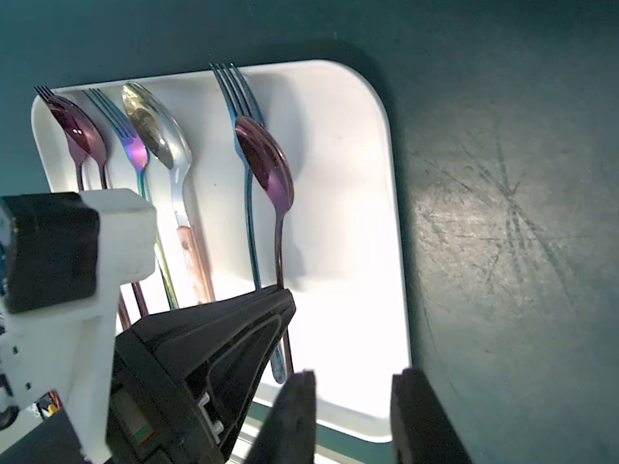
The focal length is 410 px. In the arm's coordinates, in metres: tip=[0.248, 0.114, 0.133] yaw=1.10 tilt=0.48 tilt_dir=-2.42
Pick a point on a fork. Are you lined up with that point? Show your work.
Fork: at (233, 86)
Going straight down, the gripper lands at: (466, 216)
Gap right in the picture ≈ -0.131 m
Gap up in the picture ≈ 0.055 m
Picture right, in the arm's axes = (cos(yaw), sin(yaw)) = (cos(1.10), sin(1.10)) = (0.454, 0.891)
Picture up, in the arm's axes = (-sin(yaw), cos(yaw)) = (-0.891, 0.454)
Move = gap right × picture right + gap up × picture up = -0.131 × (0.454, 0.891) + 0.055 × (-0.891, 0.454) = (-0.108, -0.092) m
Target = tip + move = (0.248, 0.114) + (-0.108, -0.092) = (0.140, 0.022) m
Distance to move = √((-0.108)² + (-0.092)²) = 0.142 m
Lined up (within 0.02 m)? 0.142 ≥ 0.02, so no
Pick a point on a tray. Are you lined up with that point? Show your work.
Tray: at (318, 104)
Going straight down, the gripper lands at: (466, 216)
Gap right in the picture ≈ -0.080 m
Gap up in the picture ≈ 0.048 m
Picture right, in the arm's axes = (cos(yaw), sin(yaw)) = (cos(1.10), sin(1.10)) = (0.454, 0.891)
Picture up, in the arm's axes = (-sin(yaw), cos(yaw)) = (-0.891, 0.454)
Move = gap right × picture right + gap up × picture up = -0.080 × (0.454, 0.891) + 0.048 × (-0.891, 0.454) = (-0.079, -0.049) m
Target = tip + move = (0.248, 0.114) + (-0.079, -0.049) = (0.169, 0.065) m
Distance to move = √((-0.079)² + (-0.049)²) = 0.093 m
Lined up (within 0.02 m)? 0.093 ≥ 0.02, so no
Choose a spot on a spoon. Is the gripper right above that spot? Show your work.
Spoon: at (156, 127)
Going straight down, the gripper lands at: (466, 216)
Gap right in the picture ≈ -0.191 m
Gap up in the picture ≈ 0.029 m
Picture right, in the arm's axes = (cos(yaw), sin(yaw)) = (cos(1.10), sin(1.10)) = (0.454, 0.891)
Picture up, in the arm's axes = (-sin(yaw), cos(yaw)) = (-0.891, 0.454)
Move = gap right × picture right + gap up × picture up = -0.191 × (0.454, 0.891) + 0.029 × (-0.891, 0.454) = (-0.113, -0.157) m
Target = tip + move = (0.248, 0.114) + (-0.113, -0.157) = (0.135, -0.043) m
Distance to move = √((-0.113)² + (-0.157)²) = 0.193 m
Lined up (within 0.02 m)? 0.193 ≥ 0.02, so no
